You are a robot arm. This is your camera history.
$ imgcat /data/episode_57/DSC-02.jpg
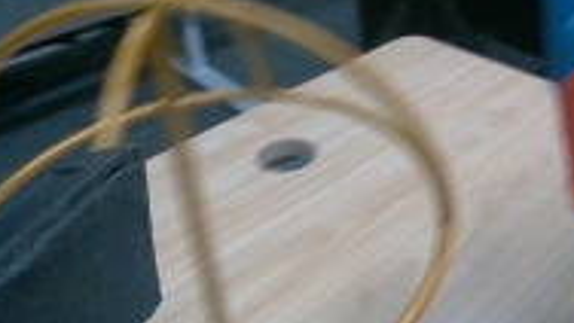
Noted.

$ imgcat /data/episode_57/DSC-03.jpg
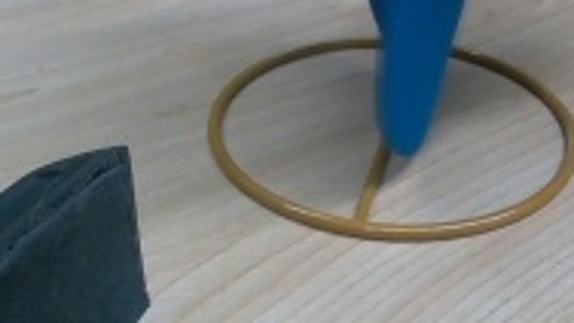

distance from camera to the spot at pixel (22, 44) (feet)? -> It's about 1.2 feet away.
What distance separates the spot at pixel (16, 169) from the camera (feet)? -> I'd estimate 0.9 feet.
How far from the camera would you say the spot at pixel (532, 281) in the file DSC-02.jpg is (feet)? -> 1.3 feet or so.
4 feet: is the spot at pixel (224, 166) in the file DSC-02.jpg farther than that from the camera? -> No
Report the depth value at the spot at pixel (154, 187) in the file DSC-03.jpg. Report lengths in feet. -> That's 0.8 feet.
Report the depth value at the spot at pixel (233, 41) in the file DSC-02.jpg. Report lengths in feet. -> Its depth is about 7.2 feet.
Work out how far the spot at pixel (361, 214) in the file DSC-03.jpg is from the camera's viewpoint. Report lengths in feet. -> Depth: 0.8 feet.
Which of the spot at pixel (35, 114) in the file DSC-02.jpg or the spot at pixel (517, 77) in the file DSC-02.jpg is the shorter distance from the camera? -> The spot at pixel (517, 77) in the file DSC-02.jpg is in front.
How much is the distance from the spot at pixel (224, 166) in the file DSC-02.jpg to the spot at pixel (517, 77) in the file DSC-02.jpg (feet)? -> About 1.0 feet apart.
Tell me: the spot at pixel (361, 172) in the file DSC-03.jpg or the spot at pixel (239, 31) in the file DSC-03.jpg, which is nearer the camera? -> The spot at pixel (361, 172) in the file DSC-03.jpg, by the look of it.
